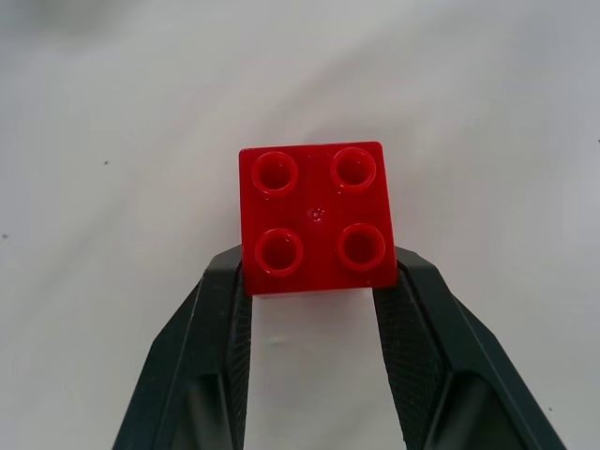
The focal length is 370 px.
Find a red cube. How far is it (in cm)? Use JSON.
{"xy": [317, 233], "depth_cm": 8.0}
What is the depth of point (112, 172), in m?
0.122
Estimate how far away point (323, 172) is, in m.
0.083
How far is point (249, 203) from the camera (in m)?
0.082
